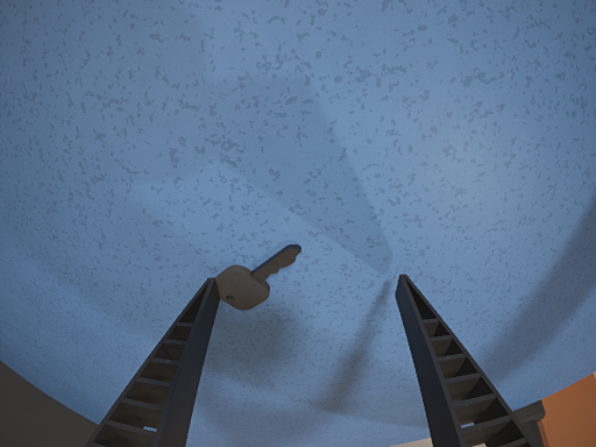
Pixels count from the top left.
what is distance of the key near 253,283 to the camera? 4.8 in.
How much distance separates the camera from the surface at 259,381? 7.5 in.
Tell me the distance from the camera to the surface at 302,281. 5.0 in.
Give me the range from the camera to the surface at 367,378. 7.2 in.
